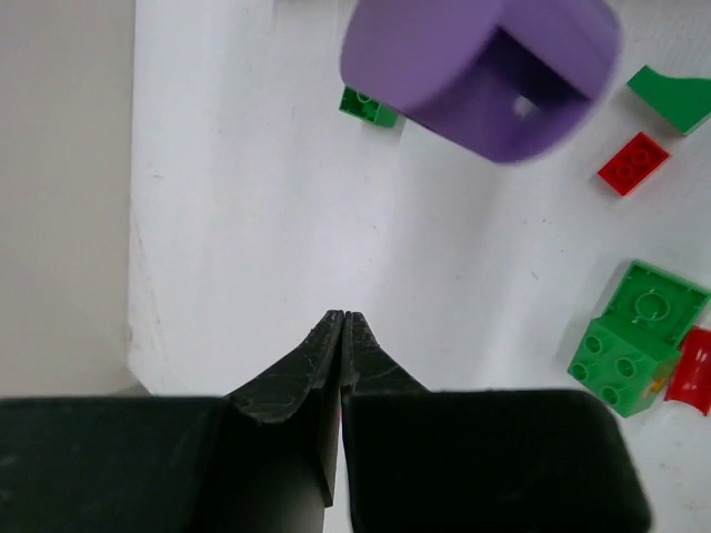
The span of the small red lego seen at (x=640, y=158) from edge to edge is 1.5cm.
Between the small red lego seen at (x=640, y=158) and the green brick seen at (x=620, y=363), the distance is 8.9cm.
